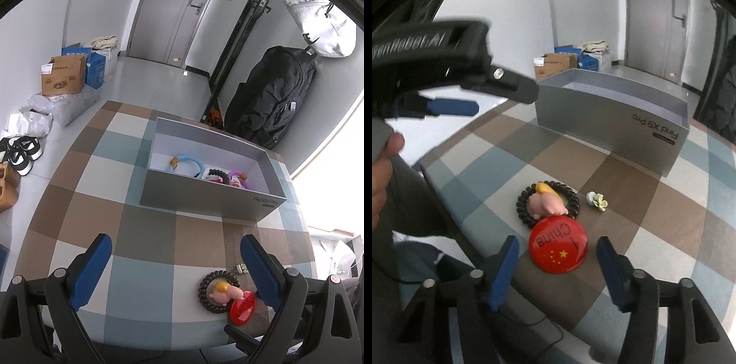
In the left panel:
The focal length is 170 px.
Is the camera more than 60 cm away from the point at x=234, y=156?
No

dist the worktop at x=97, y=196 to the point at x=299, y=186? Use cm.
60.4

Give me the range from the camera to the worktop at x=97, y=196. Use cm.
18.4

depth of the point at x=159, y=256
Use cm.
16.7

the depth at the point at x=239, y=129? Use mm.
575

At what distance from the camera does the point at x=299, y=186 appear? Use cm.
50.6

